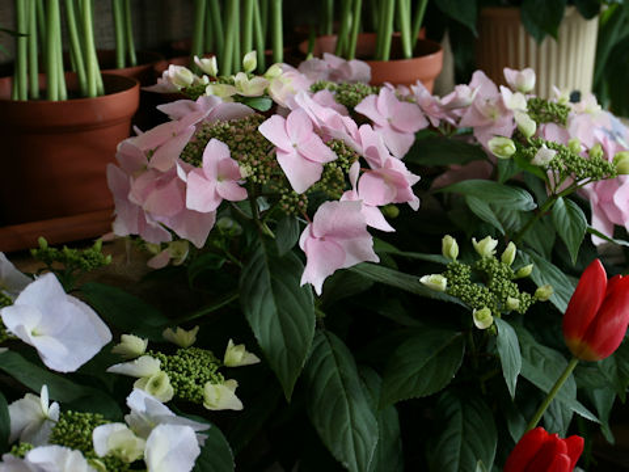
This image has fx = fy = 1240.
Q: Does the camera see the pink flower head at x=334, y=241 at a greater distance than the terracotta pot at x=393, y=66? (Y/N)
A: N
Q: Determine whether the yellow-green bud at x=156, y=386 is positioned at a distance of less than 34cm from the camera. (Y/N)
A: N
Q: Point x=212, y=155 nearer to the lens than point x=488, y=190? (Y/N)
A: Y
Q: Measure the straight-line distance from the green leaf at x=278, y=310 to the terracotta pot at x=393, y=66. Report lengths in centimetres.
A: 44.2cm
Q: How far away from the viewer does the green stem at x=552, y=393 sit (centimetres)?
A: 82.3cm
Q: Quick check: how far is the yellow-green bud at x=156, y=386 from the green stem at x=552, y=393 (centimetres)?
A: 26.2cm
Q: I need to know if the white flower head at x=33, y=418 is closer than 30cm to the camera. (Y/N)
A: N
